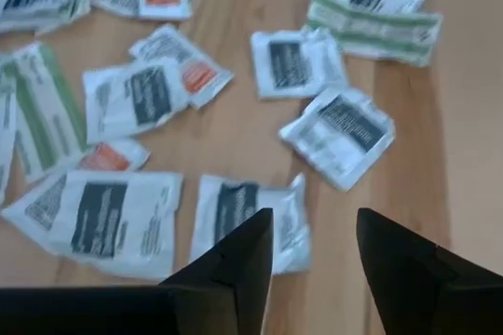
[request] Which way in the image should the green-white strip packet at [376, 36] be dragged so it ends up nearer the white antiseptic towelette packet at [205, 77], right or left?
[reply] left
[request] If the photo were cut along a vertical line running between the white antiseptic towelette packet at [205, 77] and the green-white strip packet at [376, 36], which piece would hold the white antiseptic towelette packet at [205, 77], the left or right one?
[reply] left
